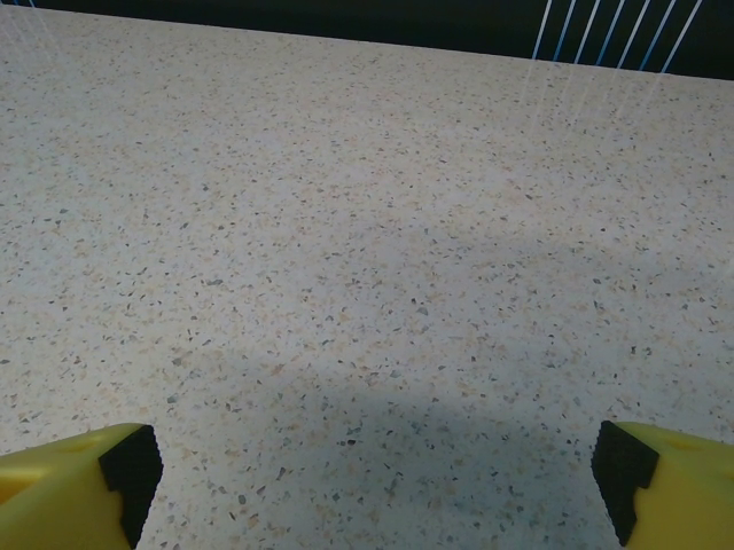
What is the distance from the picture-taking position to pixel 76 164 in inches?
10.90

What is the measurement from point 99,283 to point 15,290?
39 mm

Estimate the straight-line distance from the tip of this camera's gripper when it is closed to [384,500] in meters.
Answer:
0.08

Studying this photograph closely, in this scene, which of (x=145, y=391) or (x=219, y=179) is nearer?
(x=145, y=391)

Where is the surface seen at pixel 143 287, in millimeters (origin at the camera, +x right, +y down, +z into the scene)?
(-109, 4, 216)

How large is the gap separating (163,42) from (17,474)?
41.4 cm

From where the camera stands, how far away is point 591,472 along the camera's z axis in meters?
0.16

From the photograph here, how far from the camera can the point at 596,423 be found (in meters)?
0.18

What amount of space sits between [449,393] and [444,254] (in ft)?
0.25

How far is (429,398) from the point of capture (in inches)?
7.16

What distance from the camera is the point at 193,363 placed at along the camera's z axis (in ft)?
0.62

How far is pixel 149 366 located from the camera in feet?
0.62

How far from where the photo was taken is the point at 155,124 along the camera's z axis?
0.31 m

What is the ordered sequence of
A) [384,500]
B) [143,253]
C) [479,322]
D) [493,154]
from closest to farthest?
[384,500] < [479,322] < [143,253] < [493,154]

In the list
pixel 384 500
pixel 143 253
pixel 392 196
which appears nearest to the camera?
pixel 384 500

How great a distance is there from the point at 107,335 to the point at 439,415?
5.87 inches

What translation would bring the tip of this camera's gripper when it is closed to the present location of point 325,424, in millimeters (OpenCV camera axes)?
(-18, 22, 81)

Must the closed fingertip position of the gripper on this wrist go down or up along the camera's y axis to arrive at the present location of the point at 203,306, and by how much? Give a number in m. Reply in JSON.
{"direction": "up", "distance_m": 0.022}

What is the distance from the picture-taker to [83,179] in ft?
0.88

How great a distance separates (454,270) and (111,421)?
164 mm

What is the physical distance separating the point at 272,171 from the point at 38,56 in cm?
26.2

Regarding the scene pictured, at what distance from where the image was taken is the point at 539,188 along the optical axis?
10.53 inches

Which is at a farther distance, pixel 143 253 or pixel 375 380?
pixel 143 253

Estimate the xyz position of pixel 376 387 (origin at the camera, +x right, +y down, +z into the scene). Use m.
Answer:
(0.003, 0.044, 0.185)

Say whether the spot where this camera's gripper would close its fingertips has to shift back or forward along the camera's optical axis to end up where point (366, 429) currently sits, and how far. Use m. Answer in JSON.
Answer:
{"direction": "forward", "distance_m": 0.081}

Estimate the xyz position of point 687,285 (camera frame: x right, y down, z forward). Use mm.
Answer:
(159, 3, 221)

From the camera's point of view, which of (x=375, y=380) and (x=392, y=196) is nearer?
(x=375, y=380)
